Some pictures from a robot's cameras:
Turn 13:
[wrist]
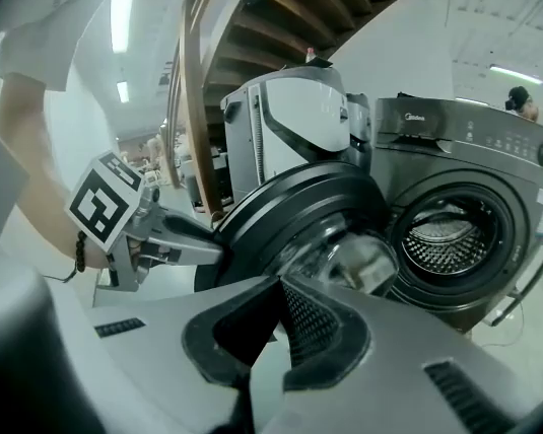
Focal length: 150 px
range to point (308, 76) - 455mm
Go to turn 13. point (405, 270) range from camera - 396mm
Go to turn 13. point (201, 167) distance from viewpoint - 1306mm
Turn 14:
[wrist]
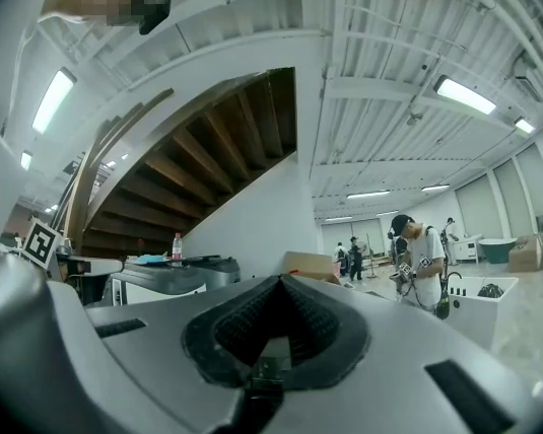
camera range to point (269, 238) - 1924mm
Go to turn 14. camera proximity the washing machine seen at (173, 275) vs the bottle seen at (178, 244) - the washing machine
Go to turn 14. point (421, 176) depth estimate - 2915mm
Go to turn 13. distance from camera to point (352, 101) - 890mm
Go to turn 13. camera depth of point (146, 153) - 2989mm
